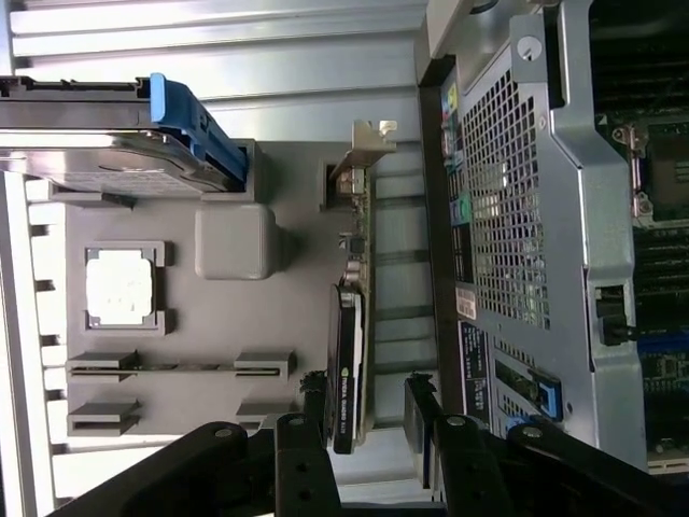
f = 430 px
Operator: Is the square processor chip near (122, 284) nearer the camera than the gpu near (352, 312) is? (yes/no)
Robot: No.
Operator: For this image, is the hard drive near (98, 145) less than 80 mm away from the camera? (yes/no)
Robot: No.
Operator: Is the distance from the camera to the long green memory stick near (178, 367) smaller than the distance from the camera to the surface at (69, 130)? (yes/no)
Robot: No.
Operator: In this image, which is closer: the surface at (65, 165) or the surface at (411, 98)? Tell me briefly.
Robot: The closer one is the surface at (65, 165).
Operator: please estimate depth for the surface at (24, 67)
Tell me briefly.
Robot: It's roughly 301 mm from the lens.
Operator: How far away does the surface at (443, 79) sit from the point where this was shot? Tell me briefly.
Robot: Its depth is about 276 mm.
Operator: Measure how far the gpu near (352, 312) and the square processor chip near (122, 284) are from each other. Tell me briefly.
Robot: Approximately 162 mm.
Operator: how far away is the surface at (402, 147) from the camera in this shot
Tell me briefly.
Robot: Close to 303 mm.
